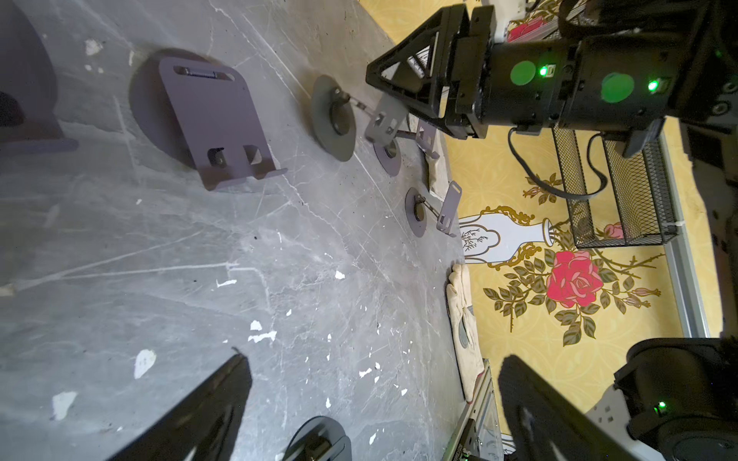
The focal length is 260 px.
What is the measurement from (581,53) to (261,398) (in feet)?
1.00

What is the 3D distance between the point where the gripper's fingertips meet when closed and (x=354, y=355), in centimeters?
20.4

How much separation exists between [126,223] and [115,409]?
0.297 ft

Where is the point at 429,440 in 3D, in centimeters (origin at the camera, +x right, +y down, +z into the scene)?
(8.7, 30.2, 38.4)

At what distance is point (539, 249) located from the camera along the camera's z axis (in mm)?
647

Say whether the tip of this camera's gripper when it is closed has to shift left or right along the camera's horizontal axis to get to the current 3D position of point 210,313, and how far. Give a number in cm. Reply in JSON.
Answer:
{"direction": "left", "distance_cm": 10.7}

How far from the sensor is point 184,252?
0.17m

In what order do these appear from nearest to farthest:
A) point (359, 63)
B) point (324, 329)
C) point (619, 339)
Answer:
1. point (324, 329)
2. point (359, 63)
3. point (619, 339)

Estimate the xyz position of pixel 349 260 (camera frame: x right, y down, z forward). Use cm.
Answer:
(-2.4, 4.0, 29.9)

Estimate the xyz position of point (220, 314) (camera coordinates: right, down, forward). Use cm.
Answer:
(-10.3, 5.9, 17.8)

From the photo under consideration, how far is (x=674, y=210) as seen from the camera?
19.00 inches

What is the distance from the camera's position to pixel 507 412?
0.290 ft

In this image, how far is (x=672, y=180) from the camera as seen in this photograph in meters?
0.48

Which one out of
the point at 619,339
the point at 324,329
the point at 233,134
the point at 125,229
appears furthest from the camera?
the point at 619,339

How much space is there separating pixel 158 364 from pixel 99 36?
18.0 cm

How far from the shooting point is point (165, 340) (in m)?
0.15

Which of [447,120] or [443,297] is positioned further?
[443,297]

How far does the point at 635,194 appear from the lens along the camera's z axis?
1.653 ft

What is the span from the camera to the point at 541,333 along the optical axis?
0.65 metres

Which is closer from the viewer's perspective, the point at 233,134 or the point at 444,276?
the point at 233,134

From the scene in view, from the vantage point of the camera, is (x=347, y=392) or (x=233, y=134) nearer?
(x=233, y=134)

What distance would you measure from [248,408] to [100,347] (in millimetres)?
97

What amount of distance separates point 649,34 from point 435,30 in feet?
0.41

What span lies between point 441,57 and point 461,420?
56.8 centimetres

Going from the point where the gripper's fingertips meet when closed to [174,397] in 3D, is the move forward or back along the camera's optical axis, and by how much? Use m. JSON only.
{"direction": "forward", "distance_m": 0.056}

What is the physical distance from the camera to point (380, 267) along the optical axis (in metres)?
0.35

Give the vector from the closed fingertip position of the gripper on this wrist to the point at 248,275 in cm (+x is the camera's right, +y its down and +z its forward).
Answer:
(-9.4, -1.3, 10.4)
